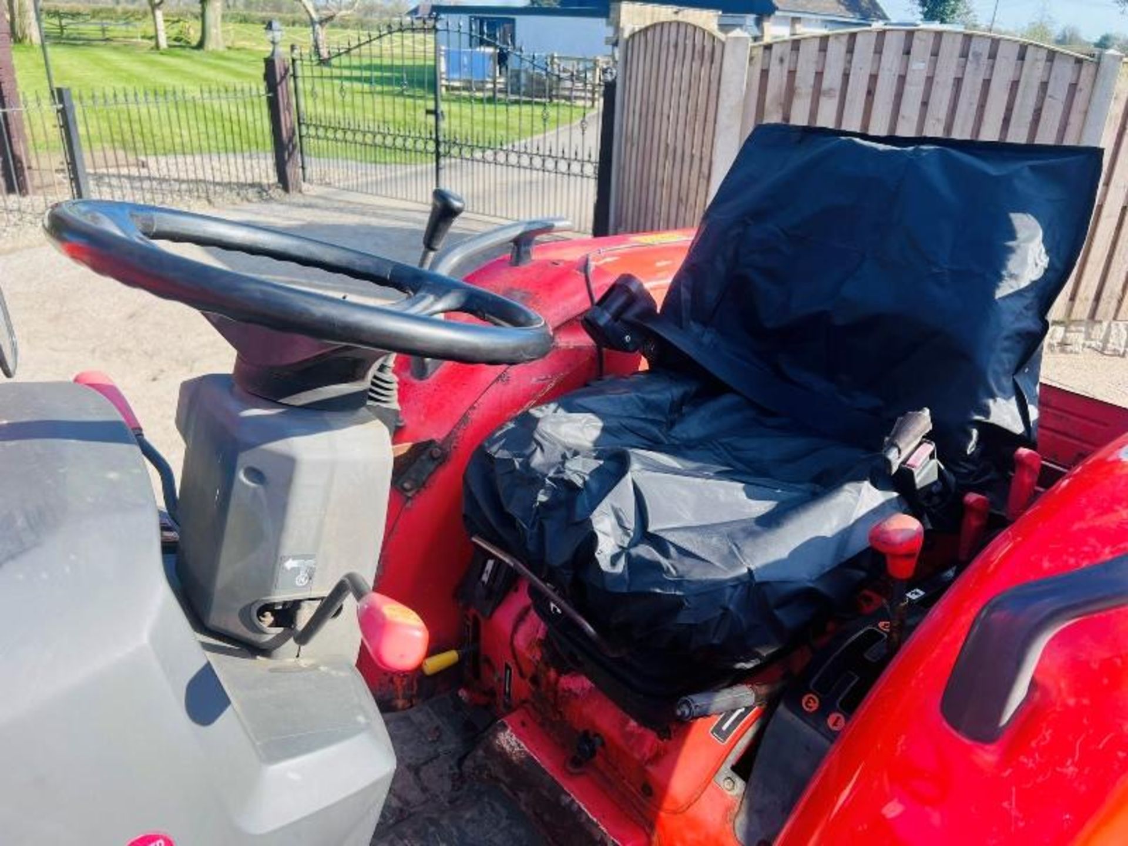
- Report the longest visible dimension of the black steering wheel rim. Answer in a sentence.
- The estimate for the length of the black steering wheel rim is 0.45 m.
- need distance the black seat cover at (794, 387) to the black steering wheel rim at (288, 304)
Answer in a sentence.
- The vector from the black seat cover at (794, 387) to the black steering wheel rim at (288, 304) has a length of 0.72 m.
- Sanity check: how long is the seat cushion really? Answer in a sentence.
- Measured along its longest side, the seat cushion is about 0.41 m.
- I'd like the distance from the camera to the seat cushion. Answer in a sentence.
- The range from the camera to the seat cushion is 1.38 m.
- Which lies at the greater depth: the black gear lever at (440, 222) or the black steering wheel rim? Answer in a sentence.
- Between the black gear lever at (440, 222) and the black steering wheel rim, the greater distance from the camera belongs to the black gear lever.
